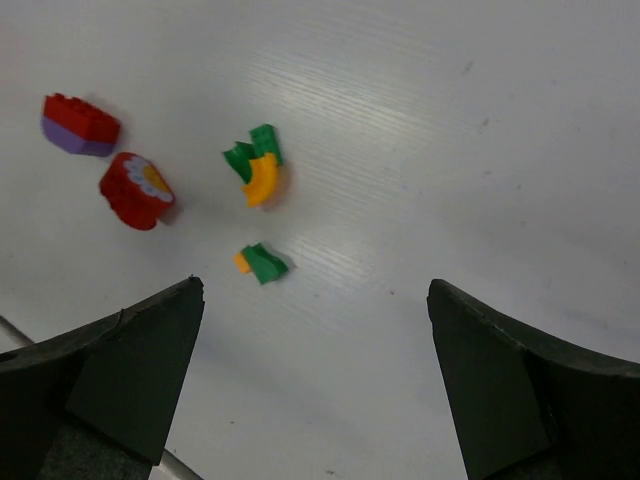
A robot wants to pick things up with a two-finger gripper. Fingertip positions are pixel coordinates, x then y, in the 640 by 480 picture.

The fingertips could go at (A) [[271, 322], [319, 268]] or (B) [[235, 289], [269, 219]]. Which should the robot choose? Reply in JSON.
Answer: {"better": "B", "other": "misses"}

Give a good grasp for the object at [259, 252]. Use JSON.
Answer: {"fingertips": [[253, 286], [274, 240]]}

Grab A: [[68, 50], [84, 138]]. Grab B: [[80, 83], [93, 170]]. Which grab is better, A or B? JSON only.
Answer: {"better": "B", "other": "finger_hits_object"}

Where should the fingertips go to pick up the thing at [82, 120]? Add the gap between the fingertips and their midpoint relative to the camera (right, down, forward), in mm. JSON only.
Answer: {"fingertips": [[81, 160], [96, 92]], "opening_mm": 66, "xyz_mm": [-226, -104, 366]}

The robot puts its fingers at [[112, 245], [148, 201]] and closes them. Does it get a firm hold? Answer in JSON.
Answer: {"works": false, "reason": "finger_hits_object"}

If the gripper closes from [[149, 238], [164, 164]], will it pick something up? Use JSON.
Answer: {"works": true}

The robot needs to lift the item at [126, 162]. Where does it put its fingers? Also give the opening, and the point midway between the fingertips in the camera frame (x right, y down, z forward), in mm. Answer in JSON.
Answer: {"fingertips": [[134, 147], [159, 235]], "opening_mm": 81, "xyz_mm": [-158, -41, 341]}

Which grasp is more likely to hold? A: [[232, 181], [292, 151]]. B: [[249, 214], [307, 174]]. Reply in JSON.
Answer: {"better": "A", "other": "slips"}

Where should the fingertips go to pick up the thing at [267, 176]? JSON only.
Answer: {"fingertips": [[235, 185], [292, 145]]}

